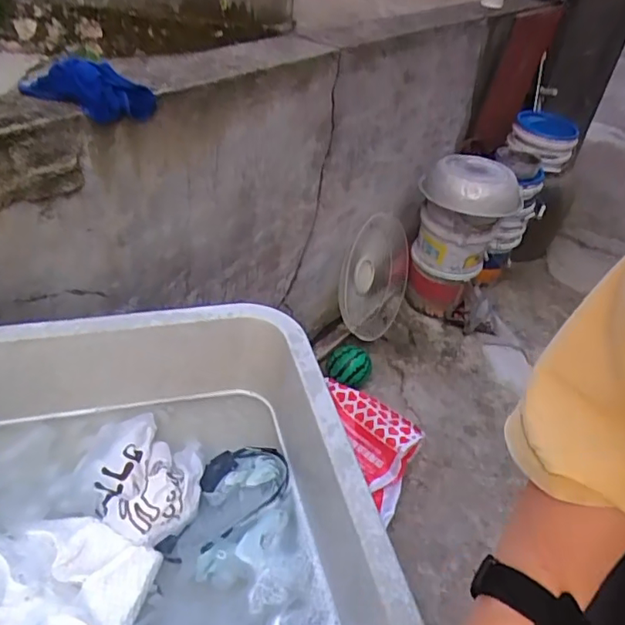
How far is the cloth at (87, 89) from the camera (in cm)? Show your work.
Endpoints: (18, 84), (156, 106)
True size ≈ 23.4 cm
Size in pixels = √((156 − 18)² + (106 − 84)²) = 140 px
Focal length ≈ 560 px
Distance = focal length × true size / size in pixels = 560 × 23.4 / 140 = 93.6 cm
